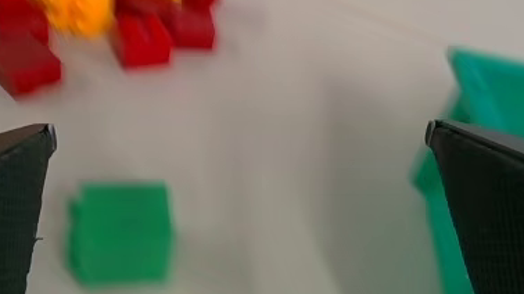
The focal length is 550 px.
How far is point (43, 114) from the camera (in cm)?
30.0
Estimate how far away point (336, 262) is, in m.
0.25
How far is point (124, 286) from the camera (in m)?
0.23
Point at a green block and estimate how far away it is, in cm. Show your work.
Position in the image: (119, 230)
Edges: (119, 182), (119, 284)
Apparent size = 284 − 182 = 102 px
Physical size ≈ 4.3 cm
Distance from the camera = focal length × physical size / apparent size = 550 × 4.3 / 102 = 23.2 cm
